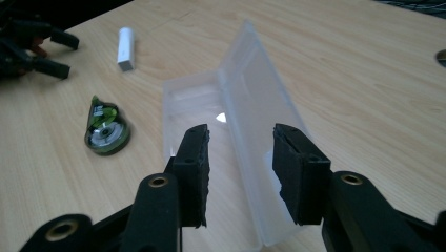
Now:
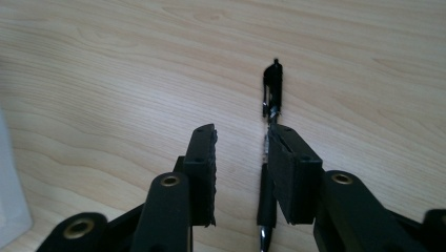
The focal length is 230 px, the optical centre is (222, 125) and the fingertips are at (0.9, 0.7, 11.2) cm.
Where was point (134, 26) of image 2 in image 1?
[346, 95]
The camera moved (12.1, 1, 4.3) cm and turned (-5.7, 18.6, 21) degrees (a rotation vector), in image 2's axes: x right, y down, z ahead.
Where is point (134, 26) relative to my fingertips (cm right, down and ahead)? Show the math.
Same point in image 1: (346, 95)
Lens distortion: small
With the camera's turn undone = (346, 95) rotated by (5.7, -18.6, -21) degrees = (244, 49)
Shift in x = 244 - 134 = 110 px
Pixels from centre = 244 - 222 = 22 px
Depth = (focal length * move right - pixels from centre * move ahead) / shift = (230 * 12.1 - 22 * 4.3) / 110 = (2783 - 94.6) / 110 = 2688.4 / 110 = 24.4 cm
Right of the camera: about -9.5 cm
Down from the camera: about -10.7 cm
From the fingertips = (right, down, depth) - fingertips = (-9.5, -10.7, 24.4) - (0.9, 0.7, 11.2) = (-10.4, -11.4, 13.2) cm
Would closing now pinch that exact spot? no
